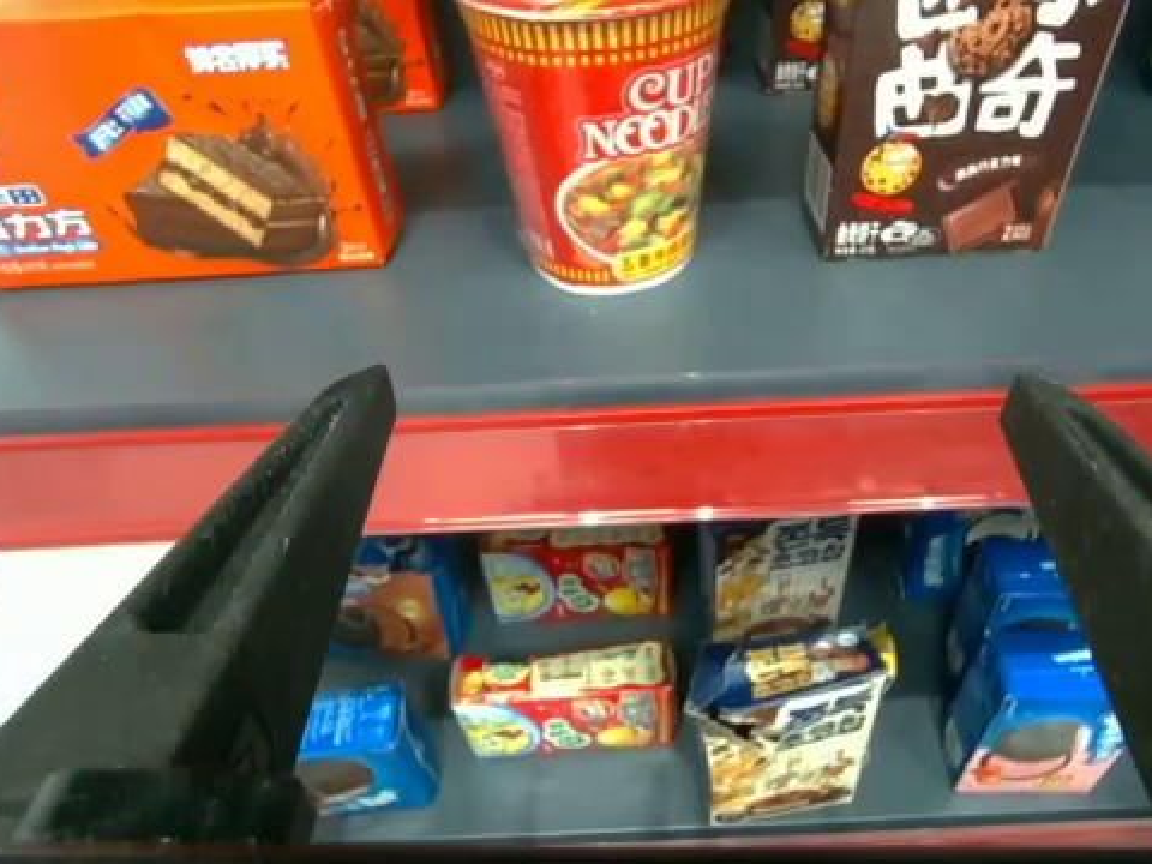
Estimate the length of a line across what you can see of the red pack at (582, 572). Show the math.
Real size ≈ 15.7 cm
Endpoints: (486, 576), (670, 570)
Size in the image = √((670 − 486)² + (576 − 570)²) = 184 px
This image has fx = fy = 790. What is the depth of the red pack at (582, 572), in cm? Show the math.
Depth = focal length × real size / size in the image = 790 × 15.7 / 184 = 67.4 cm
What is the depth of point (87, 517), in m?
0.28
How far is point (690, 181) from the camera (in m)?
0.28
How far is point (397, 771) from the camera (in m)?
0.55
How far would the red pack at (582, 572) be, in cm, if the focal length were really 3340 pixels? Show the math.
Depth = focal length × real size / size in the image = 3340 × 15.7 / 184 = 285.0 cm
